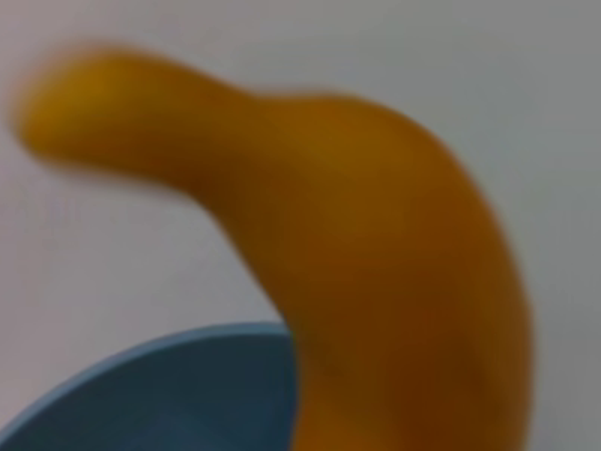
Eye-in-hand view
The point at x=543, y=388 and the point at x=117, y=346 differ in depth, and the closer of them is the point at x=543, y=388.
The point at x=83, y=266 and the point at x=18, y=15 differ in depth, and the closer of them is the point at x=83, y=266.
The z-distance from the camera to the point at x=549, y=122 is 29.4 centimetres.
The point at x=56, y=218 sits 32.6 centimetres from the camera.
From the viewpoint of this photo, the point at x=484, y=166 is 29.1 centimetres away.
